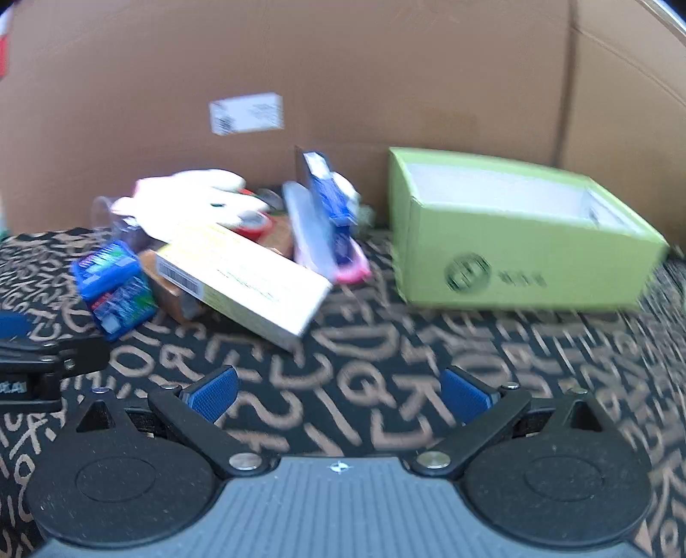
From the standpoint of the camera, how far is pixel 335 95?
0.985ft

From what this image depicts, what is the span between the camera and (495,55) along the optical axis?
10.12 inches

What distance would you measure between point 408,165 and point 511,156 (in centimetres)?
14.2

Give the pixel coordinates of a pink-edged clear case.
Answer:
(326,241)

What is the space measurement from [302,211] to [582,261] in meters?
0.26

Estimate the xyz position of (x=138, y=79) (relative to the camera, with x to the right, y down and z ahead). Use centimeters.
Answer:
(-24.5, -25.8, 26.9)

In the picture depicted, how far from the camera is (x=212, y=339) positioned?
21.5 cm

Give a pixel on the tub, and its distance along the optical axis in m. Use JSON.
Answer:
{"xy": [114, 290], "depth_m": 0.192}

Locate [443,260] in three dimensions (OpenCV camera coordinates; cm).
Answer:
(7.8, -2.2, 22.4)

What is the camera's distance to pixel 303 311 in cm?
20.9

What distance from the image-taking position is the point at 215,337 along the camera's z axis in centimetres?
21.6

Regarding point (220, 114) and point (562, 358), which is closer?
point (562, 358)

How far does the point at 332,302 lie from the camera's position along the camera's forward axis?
252 mm

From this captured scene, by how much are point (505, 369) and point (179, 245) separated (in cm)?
25.2

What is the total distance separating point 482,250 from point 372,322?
98 millimetres

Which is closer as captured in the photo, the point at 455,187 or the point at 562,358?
the point at 562,358

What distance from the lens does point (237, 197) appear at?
306 mm

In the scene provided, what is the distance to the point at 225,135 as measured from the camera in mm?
324

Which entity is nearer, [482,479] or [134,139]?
[482,479]
